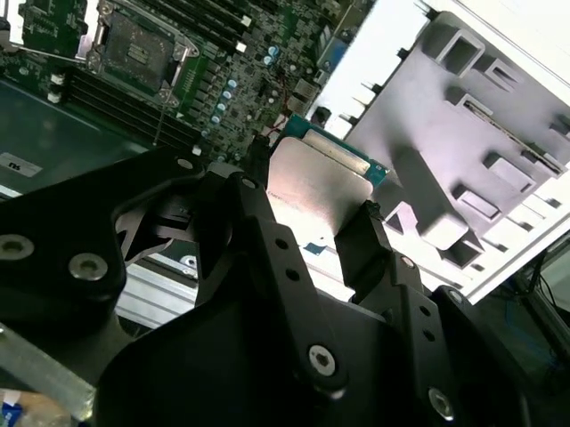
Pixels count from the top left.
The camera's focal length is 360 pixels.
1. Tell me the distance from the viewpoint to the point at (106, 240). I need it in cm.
Depth: 6.9 cm.
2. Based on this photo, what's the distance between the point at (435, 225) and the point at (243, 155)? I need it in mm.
roughly 210 mm
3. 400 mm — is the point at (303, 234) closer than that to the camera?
Yes
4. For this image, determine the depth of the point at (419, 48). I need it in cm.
Depth: 33.1 cm.
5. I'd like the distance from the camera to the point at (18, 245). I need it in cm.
It's 6.1 cm away.
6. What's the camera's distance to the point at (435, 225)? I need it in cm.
27.0 cm from the camera.
